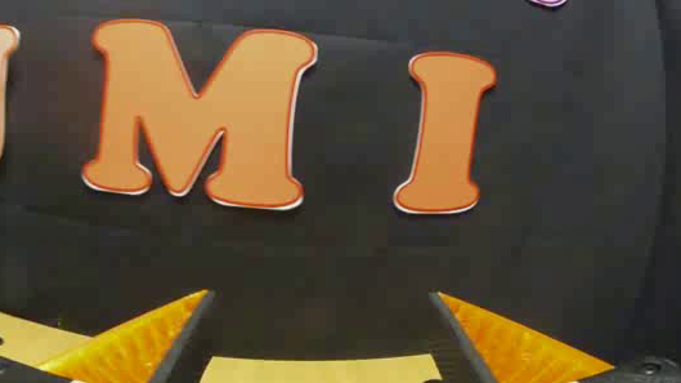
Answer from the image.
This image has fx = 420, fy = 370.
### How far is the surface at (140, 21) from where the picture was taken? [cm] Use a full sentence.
The surface at (140, 21) has a depth from the camera of 58.5 centimeters.

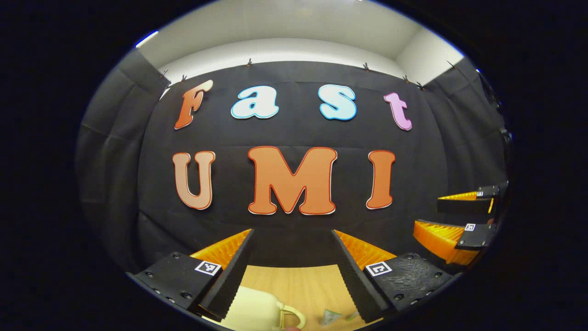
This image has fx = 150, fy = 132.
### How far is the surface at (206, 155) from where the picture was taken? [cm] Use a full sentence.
The surface at (206, 155) has a depth from the camera of 63.0 centimeters.

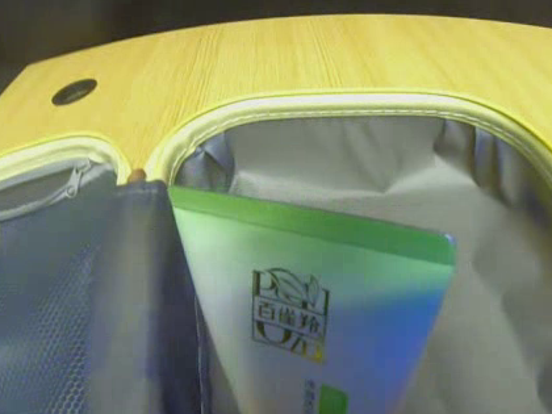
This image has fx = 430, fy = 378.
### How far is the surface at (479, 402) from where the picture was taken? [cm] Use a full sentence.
The surface at (479, 402) has a depth from the camera of 16.6 centimeters.

